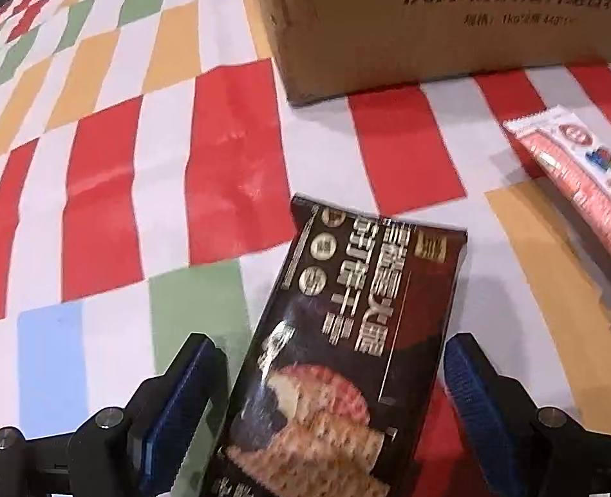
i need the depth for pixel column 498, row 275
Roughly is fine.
13 cm
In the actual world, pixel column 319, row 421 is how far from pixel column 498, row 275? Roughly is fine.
8 cm
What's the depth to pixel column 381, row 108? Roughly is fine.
17 cm
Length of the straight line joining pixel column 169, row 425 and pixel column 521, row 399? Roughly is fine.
8 cm
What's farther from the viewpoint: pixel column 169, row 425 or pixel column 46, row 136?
pixel column 46, row 136
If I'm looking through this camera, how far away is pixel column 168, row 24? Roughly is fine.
24 cm
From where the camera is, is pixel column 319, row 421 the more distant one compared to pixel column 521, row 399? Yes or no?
yes
